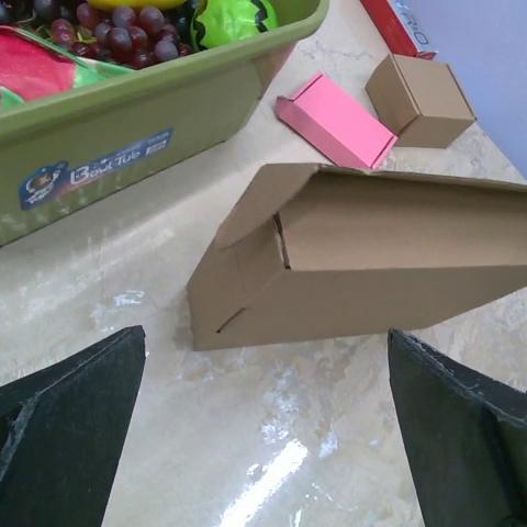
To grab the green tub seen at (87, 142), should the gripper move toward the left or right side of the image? Left.
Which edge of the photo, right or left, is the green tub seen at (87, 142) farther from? Right.
